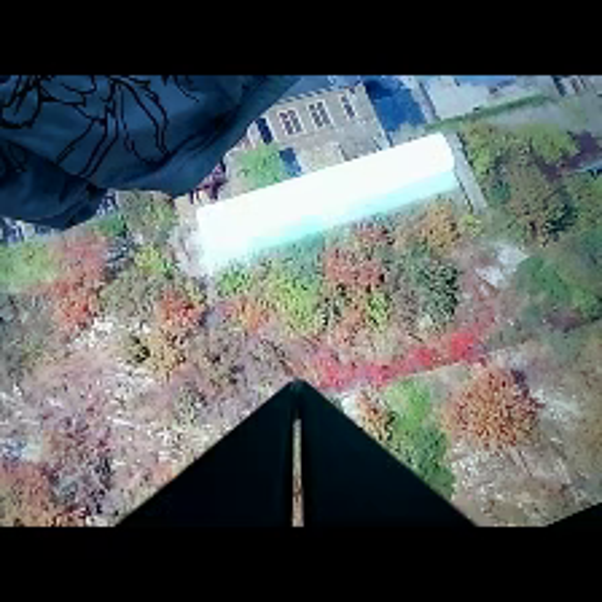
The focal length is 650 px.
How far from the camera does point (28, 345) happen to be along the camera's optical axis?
45.0 centimetres

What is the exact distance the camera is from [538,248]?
0.492m

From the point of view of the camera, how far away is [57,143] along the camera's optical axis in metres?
0.422

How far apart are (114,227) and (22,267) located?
0.071m

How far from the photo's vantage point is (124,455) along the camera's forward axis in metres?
0.439

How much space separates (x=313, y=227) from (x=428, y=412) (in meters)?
0.160

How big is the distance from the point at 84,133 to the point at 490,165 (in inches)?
12.03

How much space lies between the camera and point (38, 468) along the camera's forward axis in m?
0.434

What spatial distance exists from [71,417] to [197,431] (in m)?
0.087

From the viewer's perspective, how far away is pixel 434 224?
49.3 cm

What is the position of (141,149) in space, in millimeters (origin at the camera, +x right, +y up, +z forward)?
(-95, 111, 441)

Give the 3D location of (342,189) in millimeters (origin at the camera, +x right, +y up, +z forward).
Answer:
(48, 94, 499)

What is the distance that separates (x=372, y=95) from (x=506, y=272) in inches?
6.98

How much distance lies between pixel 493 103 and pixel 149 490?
399 mm

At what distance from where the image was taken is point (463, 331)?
473mm

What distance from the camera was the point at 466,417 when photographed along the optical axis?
1.504 ft

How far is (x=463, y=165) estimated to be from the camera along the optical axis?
1.662ft

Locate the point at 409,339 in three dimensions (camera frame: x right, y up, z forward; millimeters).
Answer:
(94, -21, 470)
